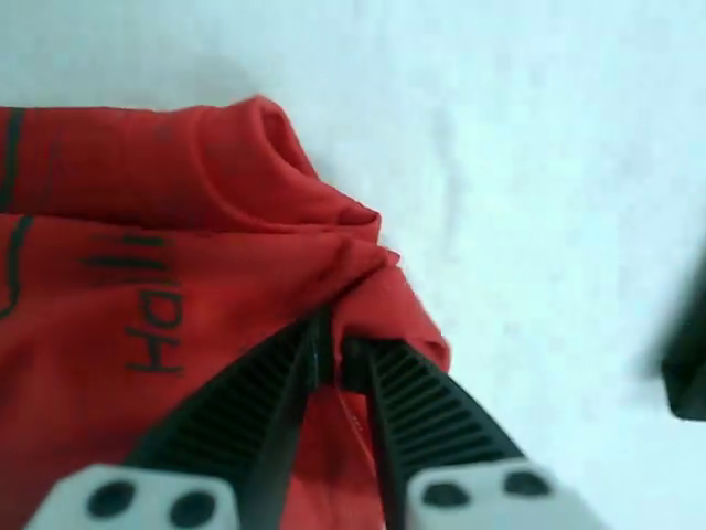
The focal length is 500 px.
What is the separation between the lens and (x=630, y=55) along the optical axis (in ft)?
0.453

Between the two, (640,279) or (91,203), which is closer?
(91,203)

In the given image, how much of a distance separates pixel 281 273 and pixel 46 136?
71 mm

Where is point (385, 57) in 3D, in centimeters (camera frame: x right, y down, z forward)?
(0.6, -5.8, 14.0)

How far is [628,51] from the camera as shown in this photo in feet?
0.452

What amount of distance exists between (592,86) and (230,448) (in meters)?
0.133

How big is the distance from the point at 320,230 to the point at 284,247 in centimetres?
1.3

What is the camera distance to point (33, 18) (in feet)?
0.458

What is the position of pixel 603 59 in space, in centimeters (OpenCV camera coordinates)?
(6.7, -5.7, 13.9)

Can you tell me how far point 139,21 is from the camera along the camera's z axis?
0.457ft

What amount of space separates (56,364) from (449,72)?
0.451ft

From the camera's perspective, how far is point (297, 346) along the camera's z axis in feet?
0.396

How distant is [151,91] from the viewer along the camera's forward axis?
147 millimetres

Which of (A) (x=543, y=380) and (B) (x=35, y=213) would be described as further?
(A) (x=543, y=380)

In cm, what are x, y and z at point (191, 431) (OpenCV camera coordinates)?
(-3.1, 3.0, 9.0)

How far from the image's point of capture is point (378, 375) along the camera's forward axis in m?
0.110

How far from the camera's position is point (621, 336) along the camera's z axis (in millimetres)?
178

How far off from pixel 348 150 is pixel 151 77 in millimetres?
60

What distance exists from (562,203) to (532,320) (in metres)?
0.044

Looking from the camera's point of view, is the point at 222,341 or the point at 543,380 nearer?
the point at 222,341

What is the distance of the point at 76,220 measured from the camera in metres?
0.136
